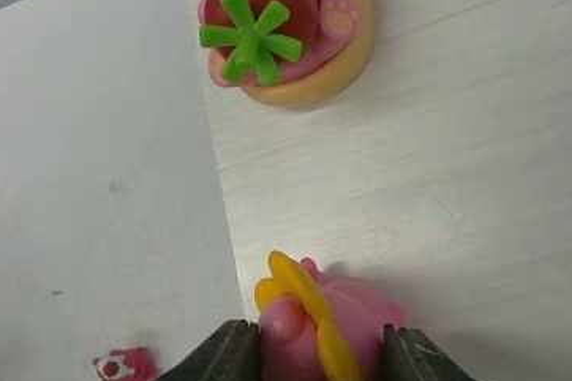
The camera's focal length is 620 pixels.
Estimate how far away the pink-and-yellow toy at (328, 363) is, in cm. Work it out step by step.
Real size ≈ 2.5 cm
Edges: (262, 357), (380, 368)
Size in the image = √((380 − 262)² + (368 − 357)²) = 119 px
Distance from the camera = focal length × real size / size in the image = 620 × 2.5 / 119 = 13.0 cm
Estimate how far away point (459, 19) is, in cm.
18.6
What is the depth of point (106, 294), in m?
0.636
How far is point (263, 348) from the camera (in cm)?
13.2
